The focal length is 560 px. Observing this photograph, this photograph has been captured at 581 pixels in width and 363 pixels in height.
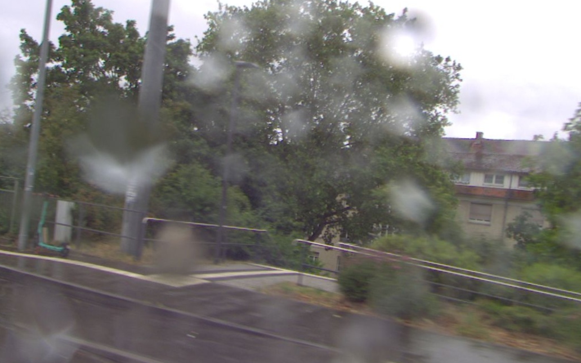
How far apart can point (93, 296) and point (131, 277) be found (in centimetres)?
154

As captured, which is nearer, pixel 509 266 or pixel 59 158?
pixel 59 158

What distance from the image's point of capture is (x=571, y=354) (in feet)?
24.3

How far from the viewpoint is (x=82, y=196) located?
12125mm

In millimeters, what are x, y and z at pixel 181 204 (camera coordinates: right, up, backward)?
(-2741, -540, -13725)

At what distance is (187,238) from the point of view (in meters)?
13.4

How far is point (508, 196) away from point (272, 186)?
30.9 meters

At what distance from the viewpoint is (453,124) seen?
131 feet

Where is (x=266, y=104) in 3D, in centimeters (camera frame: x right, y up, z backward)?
(-147, 416, -3170)

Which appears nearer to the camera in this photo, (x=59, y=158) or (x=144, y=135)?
(x=144, y=135)

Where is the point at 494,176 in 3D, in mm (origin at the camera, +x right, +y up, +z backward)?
(17908, 348, -51216)

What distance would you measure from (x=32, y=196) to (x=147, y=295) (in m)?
5.25

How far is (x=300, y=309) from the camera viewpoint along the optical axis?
8.25 m

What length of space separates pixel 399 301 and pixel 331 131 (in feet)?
93.6

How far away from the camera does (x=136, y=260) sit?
10528 millimetres

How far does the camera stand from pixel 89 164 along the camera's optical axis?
14303mm

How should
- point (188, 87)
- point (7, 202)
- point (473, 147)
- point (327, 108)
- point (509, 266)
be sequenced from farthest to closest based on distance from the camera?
point (473, 147), point (327, 108), point (188, 87), point (509, 266), point (7, 202)

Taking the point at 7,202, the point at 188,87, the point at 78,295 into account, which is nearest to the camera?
the point at 78,295

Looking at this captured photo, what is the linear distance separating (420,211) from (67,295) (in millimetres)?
9193

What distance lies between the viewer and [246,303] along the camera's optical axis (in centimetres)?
812

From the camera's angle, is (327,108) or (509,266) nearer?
(509,266)

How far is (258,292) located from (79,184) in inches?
247

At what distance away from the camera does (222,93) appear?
2190cm
